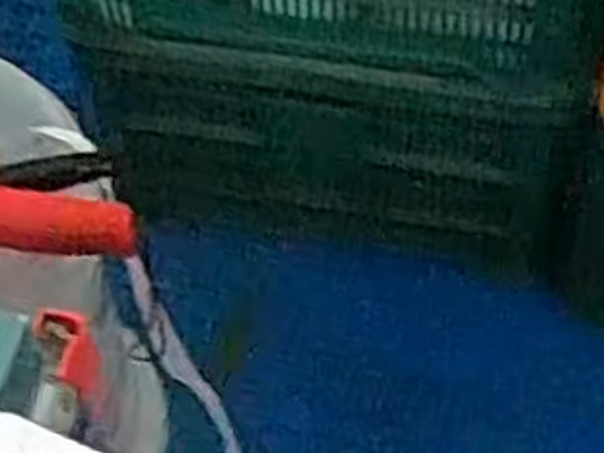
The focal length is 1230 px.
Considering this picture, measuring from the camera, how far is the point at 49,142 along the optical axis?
730mm

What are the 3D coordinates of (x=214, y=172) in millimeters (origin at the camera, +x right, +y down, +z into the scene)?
(-89, -56, 1266)

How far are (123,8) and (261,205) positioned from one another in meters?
0.27

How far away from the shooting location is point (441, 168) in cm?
119.2

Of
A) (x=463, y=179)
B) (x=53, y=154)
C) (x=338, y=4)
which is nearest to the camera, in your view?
(x=53, y=154)

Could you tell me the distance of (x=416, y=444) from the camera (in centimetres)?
128.5

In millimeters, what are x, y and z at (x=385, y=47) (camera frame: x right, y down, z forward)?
(73, -155, 1078)

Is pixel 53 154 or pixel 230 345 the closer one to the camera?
pixel 53 154

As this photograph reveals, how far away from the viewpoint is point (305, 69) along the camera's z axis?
1.12m

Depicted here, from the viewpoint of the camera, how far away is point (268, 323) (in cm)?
128.2

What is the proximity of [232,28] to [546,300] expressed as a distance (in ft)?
1.47

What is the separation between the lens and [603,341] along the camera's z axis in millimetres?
1282

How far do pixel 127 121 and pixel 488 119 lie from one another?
362mm

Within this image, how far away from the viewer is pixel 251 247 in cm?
128.3

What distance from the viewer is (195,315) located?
1.27 m

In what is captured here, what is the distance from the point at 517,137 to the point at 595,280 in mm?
217

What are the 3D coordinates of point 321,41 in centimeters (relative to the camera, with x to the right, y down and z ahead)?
(1.7, -16.2, 109.1)

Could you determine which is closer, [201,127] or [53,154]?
[53,154]

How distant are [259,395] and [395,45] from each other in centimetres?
40.6

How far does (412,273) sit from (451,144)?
7.21 inches

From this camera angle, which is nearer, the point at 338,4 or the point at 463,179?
the point at 338,4

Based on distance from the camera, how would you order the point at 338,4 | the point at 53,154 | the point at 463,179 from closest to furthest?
the point at 53,154, the point at 338,4, the point at 463,179

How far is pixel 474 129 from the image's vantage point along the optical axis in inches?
44.74
